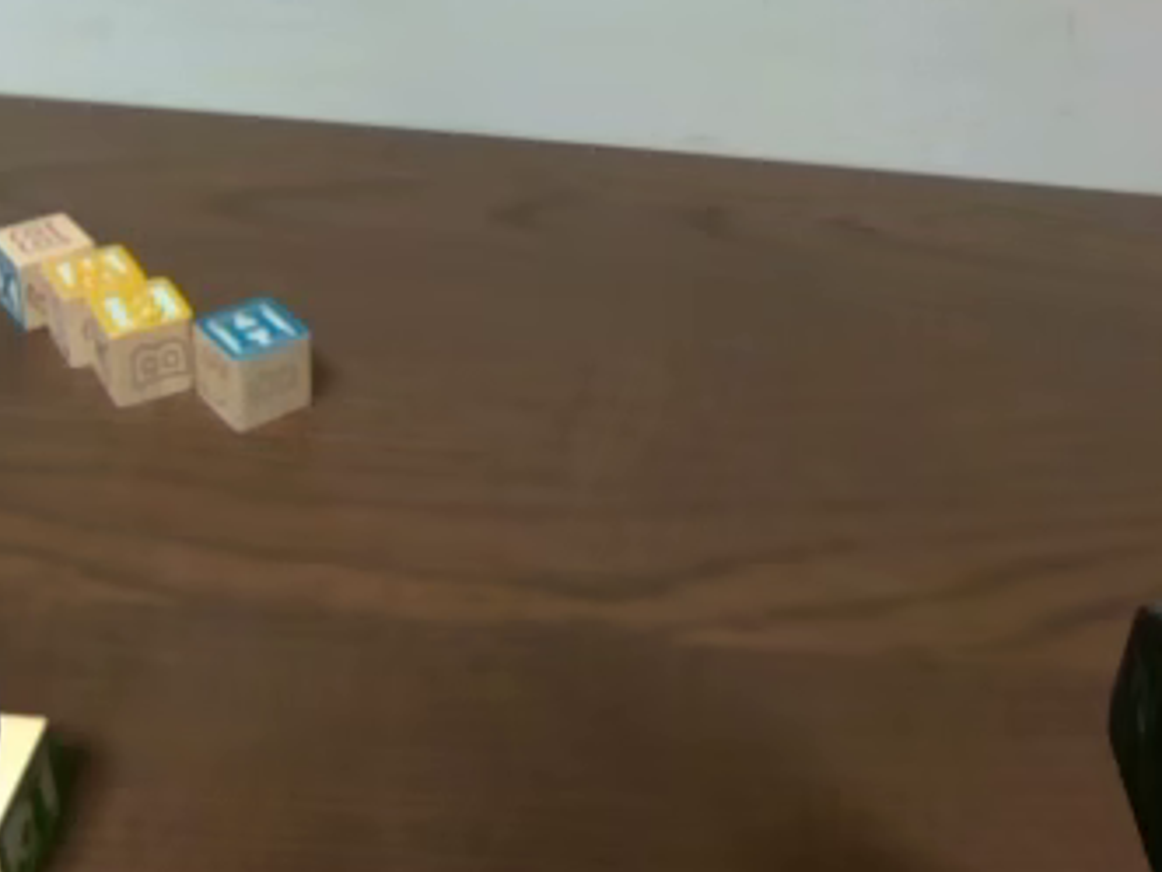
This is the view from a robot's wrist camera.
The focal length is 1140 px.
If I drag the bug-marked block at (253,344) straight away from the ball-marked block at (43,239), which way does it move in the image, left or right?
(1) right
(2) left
1
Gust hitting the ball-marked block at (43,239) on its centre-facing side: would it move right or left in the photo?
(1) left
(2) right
1
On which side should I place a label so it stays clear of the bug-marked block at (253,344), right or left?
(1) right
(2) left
1
